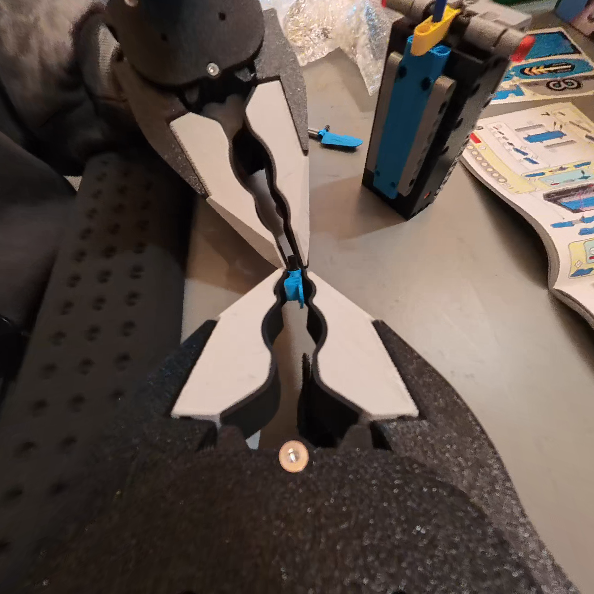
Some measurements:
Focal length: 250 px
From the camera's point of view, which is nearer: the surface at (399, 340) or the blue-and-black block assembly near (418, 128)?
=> the surface at (399, 340)
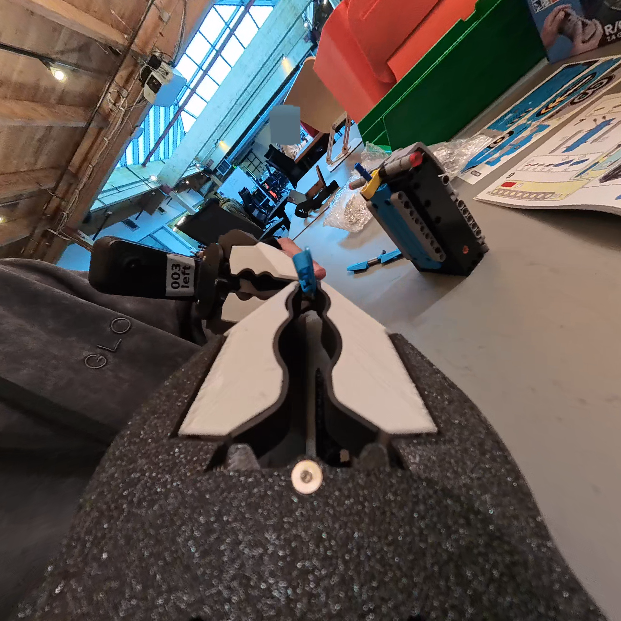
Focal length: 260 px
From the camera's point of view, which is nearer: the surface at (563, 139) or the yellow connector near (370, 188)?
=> the yellow connector near (370, 188)
